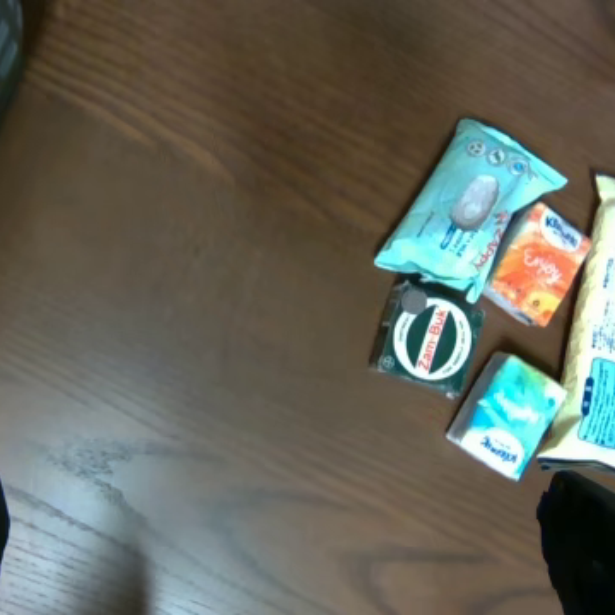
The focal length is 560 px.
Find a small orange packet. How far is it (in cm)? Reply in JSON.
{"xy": [547, 248], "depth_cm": 38.1}
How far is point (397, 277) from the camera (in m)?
0.400
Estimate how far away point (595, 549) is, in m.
0.078
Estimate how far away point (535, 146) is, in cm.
41.7
